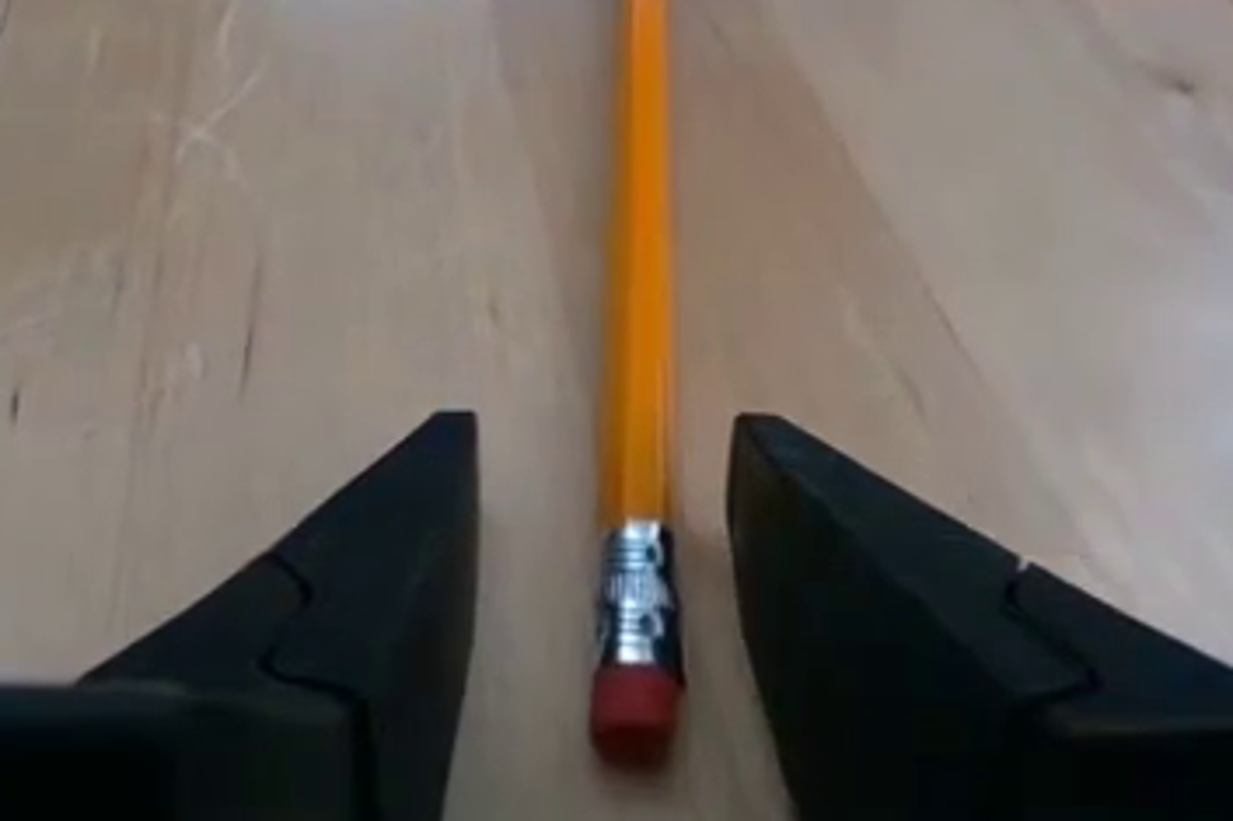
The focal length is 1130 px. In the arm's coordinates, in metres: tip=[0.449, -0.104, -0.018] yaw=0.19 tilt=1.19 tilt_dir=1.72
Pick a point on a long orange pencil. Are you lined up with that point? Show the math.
Long orange pencil: at (640, 616)
Spot straight below the gripper: (562, 540)
Offset right in the image ≈ 0.006 m
Offset up in the image ≈ -0.013 m
Image right, in the arm's axes = (cos(yaw), sin(yaw)) = (cos(0.19), sin(0.19)) = (0.982, 0.189)
Image up, in the arm's axes = (-sin(yaw), cos(yaw)) = (-0.189, 0.982)
Move = offset right × image right + offset up × image up = 0.006 × (0.982, 0.189) + (-0.013) × (-0.189, 0.982) = (0.008, -0.012) m
Target = tip + move = (0.449, -0.104) + (0.008, -0.012) = (0.457, -0.116) m
Length of the move = √(0.008² + (-0.012)²) = 0.014 m
Lined up (within 0.02 m)? 0.014 < 0.02, so yes
